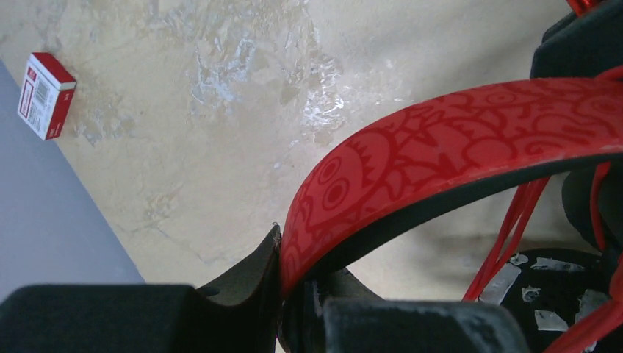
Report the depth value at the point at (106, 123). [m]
Around 0.287 m

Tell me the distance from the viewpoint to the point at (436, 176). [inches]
Around 2.6 in

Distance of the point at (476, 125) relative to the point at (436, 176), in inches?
Around 0.7 in

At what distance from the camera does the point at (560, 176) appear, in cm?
Around 16.8 cm

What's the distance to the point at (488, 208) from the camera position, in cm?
Around 18.8 cm

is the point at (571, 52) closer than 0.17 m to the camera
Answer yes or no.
Yes

